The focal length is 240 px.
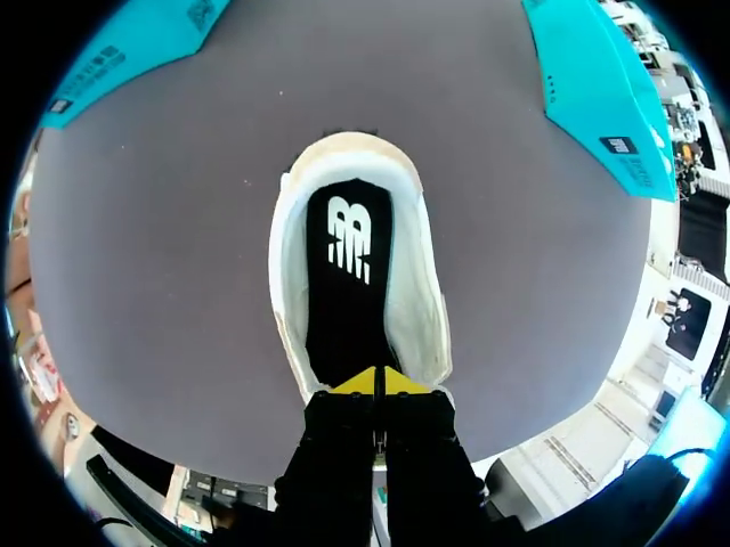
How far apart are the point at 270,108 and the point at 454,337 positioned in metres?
0.29

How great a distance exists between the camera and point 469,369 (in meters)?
0.28

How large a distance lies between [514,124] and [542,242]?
0.476 ft

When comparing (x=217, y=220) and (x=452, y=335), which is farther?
(x=452, y=335)

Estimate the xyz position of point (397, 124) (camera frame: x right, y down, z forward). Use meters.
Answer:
(0.014, -0.134, 0.175)

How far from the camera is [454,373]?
0.27m

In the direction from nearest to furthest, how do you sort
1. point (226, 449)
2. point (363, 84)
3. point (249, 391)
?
point (363, 84) < point (249, 391) < point (226, 449)

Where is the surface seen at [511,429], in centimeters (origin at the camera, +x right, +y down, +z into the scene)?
(27.1, 30.8, 37.4)

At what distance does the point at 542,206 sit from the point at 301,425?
0.40 metres

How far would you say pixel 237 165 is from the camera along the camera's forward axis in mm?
156

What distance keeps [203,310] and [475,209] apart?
28.0 centimetres

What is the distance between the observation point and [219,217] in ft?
0.54

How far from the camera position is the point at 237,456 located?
0.809 feet

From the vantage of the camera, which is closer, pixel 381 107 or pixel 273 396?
pixel 381 107

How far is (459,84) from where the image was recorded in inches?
6.74

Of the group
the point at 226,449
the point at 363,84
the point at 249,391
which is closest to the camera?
the point at 363,84

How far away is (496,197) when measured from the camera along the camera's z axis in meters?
0.22

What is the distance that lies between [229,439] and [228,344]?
0.18m

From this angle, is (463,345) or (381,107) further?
(463,345)

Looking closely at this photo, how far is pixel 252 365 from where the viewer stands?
210 millimetres

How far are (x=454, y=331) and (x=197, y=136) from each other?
1.061 feet

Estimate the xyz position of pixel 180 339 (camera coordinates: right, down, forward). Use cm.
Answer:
(-21.1, 6.2, 18.3)

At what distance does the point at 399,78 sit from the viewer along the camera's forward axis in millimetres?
160
